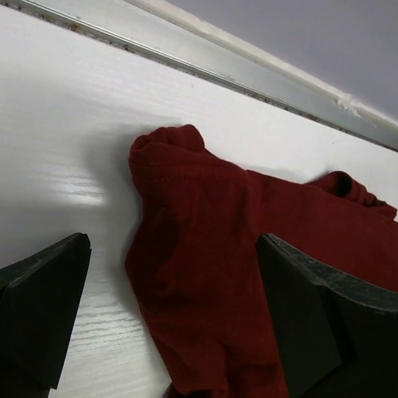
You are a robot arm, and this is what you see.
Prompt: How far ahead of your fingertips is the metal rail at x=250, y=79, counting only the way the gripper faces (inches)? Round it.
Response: 5 in.

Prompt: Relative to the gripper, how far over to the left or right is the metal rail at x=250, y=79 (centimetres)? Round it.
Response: Right: 5 cm.

